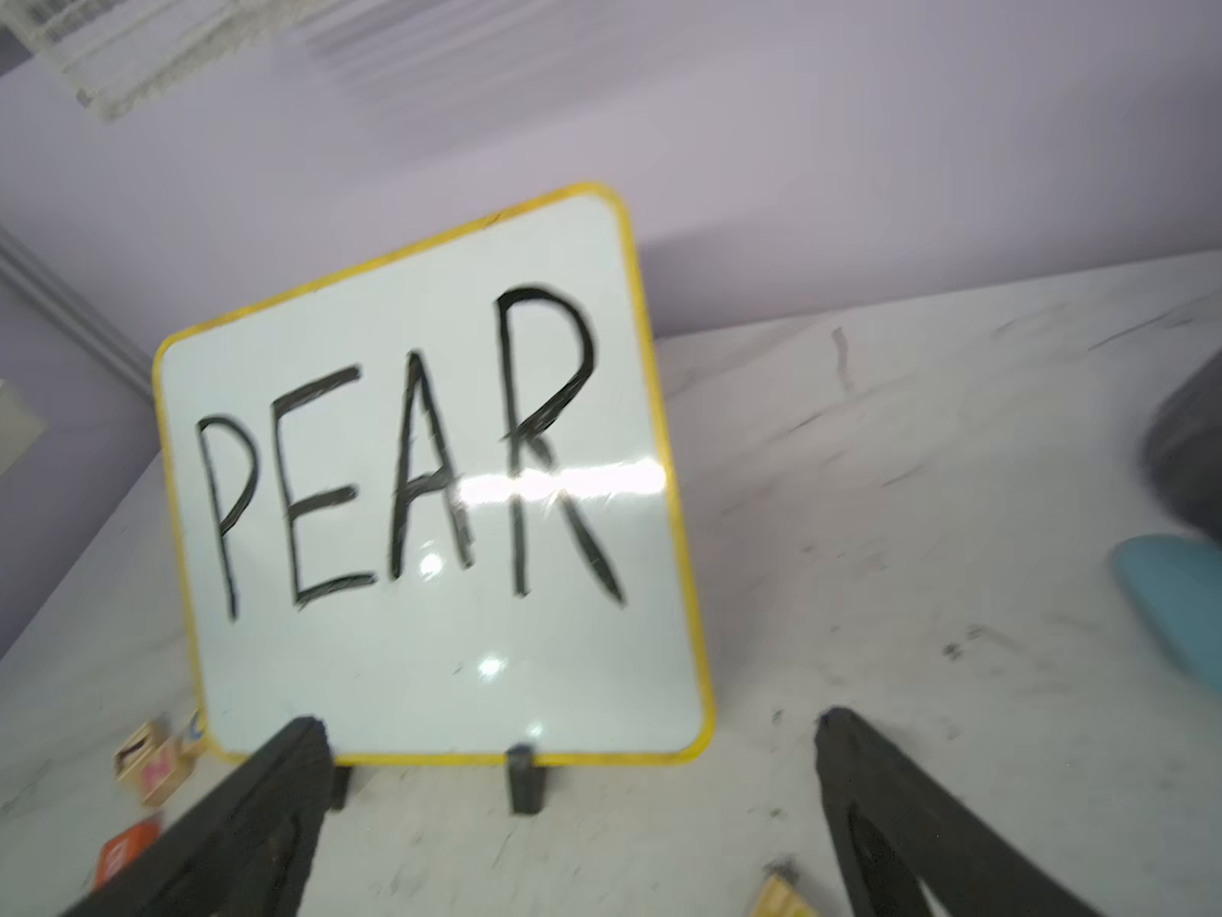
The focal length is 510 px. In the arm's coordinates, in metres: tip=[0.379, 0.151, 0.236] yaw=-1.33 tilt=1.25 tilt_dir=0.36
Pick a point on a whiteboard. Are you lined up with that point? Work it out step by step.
Whiteboard: pixel (439, 590)
Spot straight below the gripper: (729, 885)
Gap right in the picture ~ -0.128 m
Gap up in the picture ~ 0.121 m
Picture right, in the arm's axes = (cos(yaw), sin(yaw)) = (cos(-1.33), sin(-1.33)) = (0.238, -0.971)
Picture up, in the arm's axes = (-sin(yaw), cos(yaw)) = (0.971, 0.238)
Move = gap right * picture right + gap up * picture up = -0.128 * (0.238, -0.971) + 0.121 * (0.971, 0.238) = (0.087, 0.153) m
Target = tip + move = (0.379, 0.151) + (0.087, 0.153) = (0.466, 0.304) m
Distance to move = sqrt(0.087**2 + 0.153**2) = 0.176 m
Lined up (within 0.02 m)? 0.176 >= 0.02, so no
